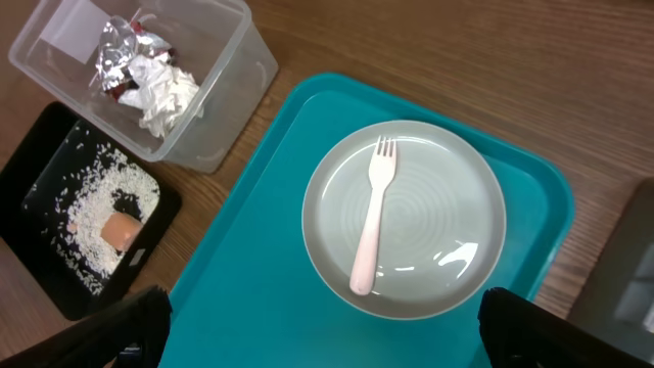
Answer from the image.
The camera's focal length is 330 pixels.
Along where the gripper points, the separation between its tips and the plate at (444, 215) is 0.20 m.
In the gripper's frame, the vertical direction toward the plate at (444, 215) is down.
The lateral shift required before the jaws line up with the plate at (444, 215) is 0.11 m to the right.
